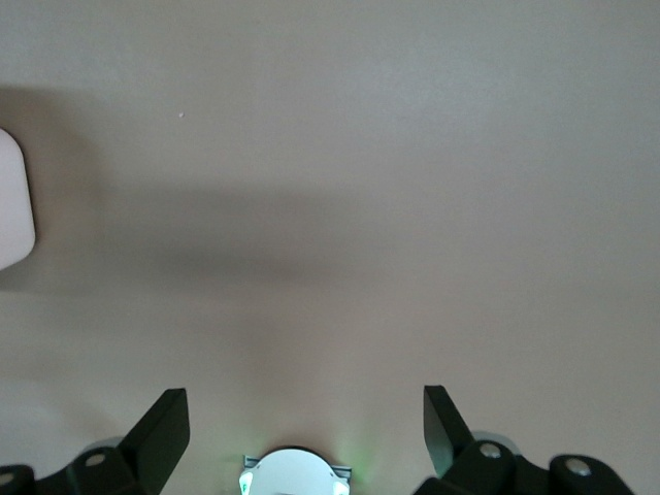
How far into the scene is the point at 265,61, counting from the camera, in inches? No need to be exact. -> Its depth is about 20 in.
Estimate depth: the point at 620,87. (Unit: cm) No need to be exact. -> About 49 cm.
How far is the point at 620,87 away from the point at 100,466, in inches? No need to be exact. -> They're about 25 in apart.
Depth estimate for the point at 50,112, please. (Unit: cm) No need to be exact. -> Roughly 54 cm from the viewpoint.
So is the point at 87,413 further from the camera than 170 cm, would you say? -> nope
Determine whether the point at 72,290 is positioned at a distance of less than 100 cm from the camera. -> yep
